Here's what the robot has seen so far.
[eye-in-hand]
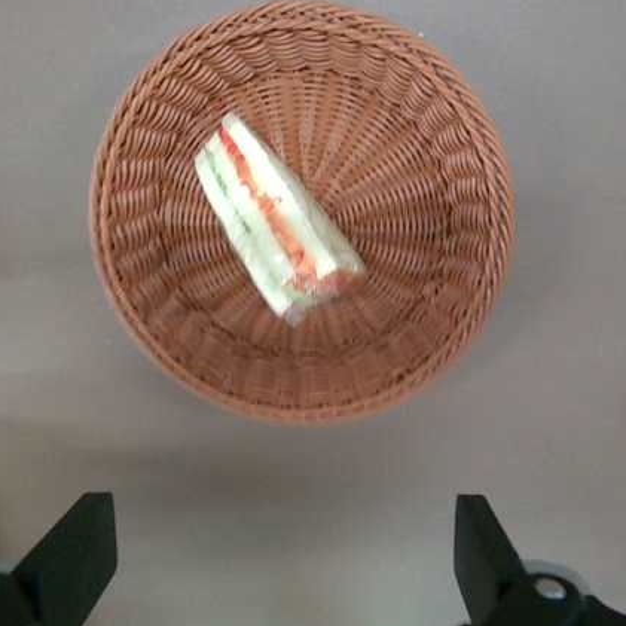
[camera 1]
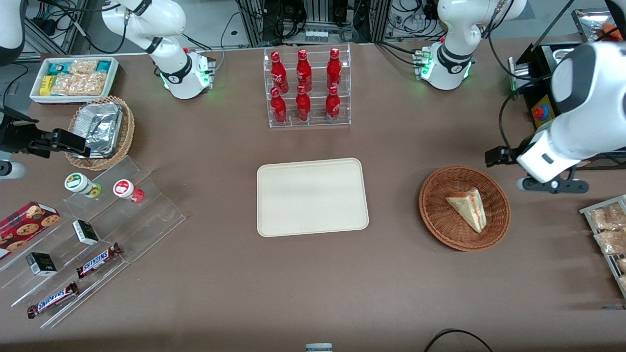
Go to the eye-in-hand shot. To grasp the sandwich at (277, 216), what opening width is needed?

~5.8 cm

